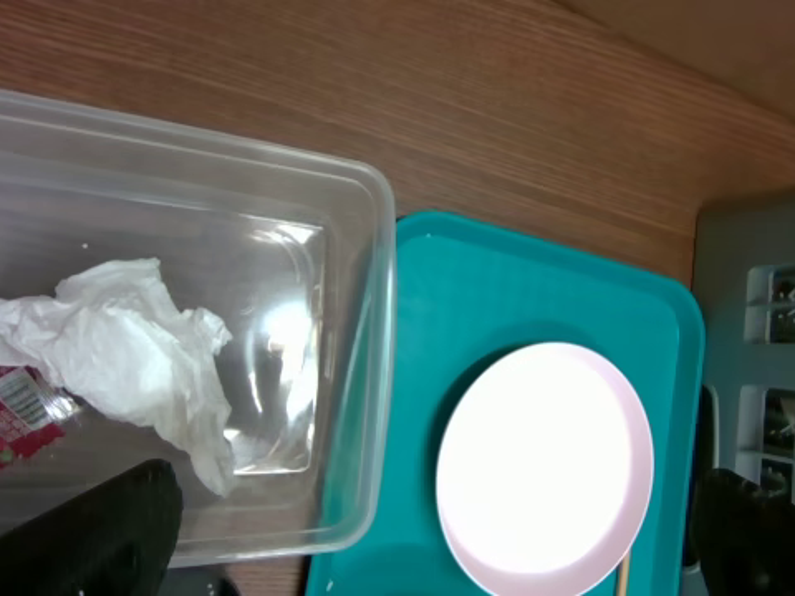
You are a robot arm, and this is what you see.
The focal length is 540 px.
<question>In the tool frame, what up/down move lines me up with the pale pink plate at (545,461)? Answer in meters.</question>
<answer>0.218 m down.</answer>
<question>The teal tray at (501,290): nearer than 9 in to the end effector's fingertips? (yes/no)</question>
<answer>No.</answer>
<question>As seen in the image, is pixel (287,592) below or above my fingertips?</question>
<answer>Below.</answer>
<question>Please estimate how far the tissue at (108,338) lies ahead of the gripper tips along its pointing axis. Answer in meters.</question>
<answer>Approximately 0.152 m.</answer>
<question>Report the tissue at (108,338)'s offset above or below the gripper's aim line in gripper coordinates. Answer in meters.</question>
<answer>0.058 m down.</answer>
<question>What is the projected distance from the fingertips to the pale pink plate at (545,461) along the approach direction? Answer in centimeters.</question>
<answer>Approximately 24.3 cm.</answer>
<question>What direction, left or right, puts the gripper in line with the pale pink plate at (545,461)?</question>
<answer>Right.</answer>
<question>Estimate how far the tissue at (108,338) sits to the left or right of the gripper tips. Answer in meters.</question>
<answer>0.159 m left.</answer>
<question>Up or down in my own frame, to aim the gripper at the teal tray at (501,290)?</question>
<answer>Down.</answer>
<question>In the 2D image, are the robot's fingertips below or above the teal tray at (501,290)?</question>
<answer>Below.</answer>
